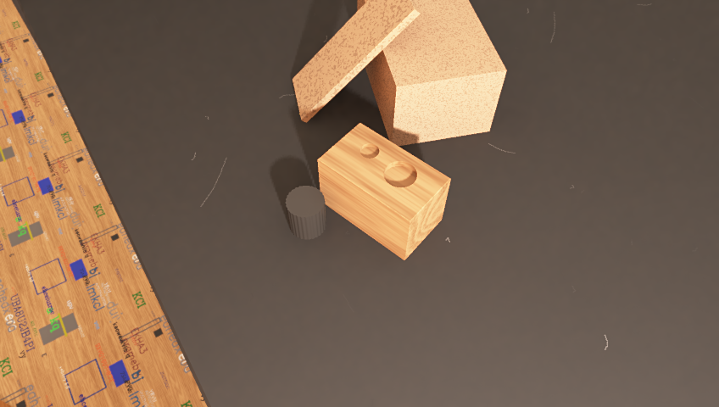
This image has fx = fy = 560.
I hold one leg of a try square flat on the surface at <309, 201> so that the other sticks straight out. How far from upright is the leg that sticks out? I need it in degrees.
0°
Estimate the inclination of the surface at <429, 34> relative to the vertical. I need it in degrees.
90°
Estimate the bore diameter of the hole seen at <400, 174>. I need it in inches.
0.8 inches
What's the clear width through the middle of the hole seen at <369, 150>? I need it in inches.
0.5 inches
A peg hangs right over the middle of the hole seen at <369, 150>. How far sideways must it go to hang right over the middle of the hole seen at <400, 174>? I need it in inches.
1.1 inches
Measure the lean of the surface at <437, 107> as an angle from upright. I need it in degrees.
0°
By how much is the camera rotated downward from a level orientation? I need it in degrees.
55°
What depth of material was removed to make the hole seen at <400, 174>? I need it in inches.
0.2 inches
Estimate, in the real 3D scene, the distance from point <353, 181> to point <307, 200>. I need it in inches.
1.4 inches
